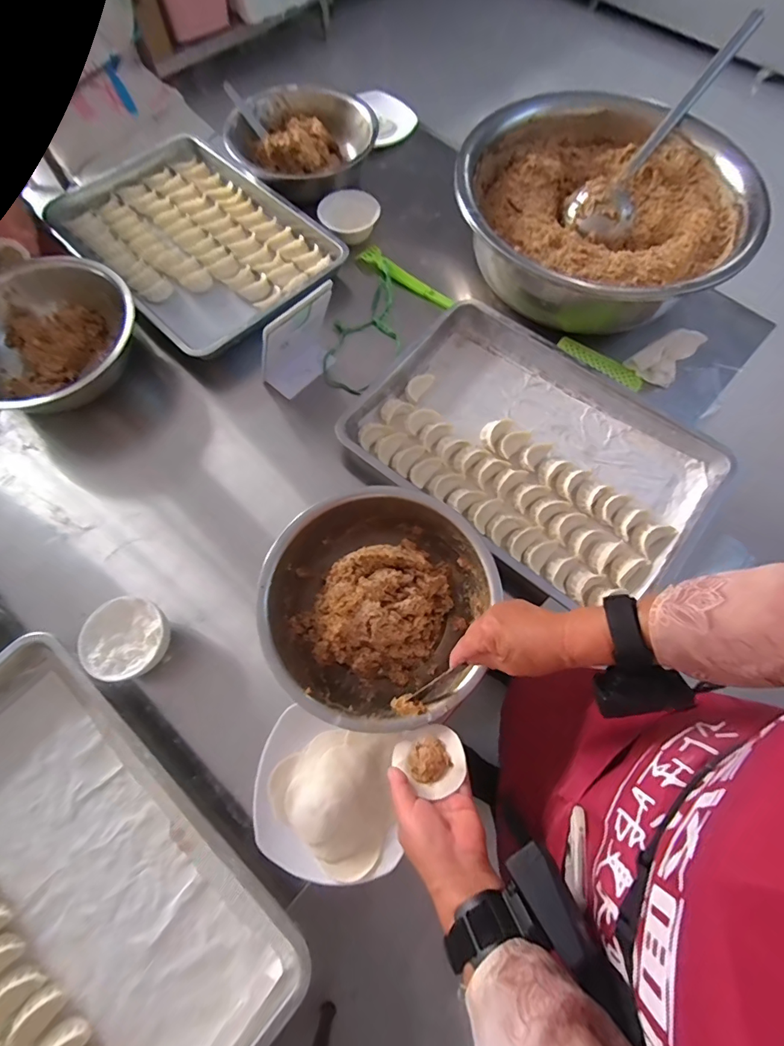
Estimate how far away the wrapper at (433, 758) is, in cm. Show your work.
Edge pixels: (431, 725), (431, 801)
Physical size ≈ 7.9 cm
Apparent size = 801 - 725 = 76 px
Focal length ≈ 440 px
Depth = focal length * physical size / apparent size = 440 * 7.9 / 76 = 45.7 cm
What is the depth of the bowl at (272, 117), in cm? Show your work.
Edge pixels: (224, 131), (378, 131)
Physical size ≈ 30.7 cm
Apparent size = 378 - 224 = 154 px
Depth = focal length * physical size / apparent size = 440 * 30.7 / 154 = 87.7 cm
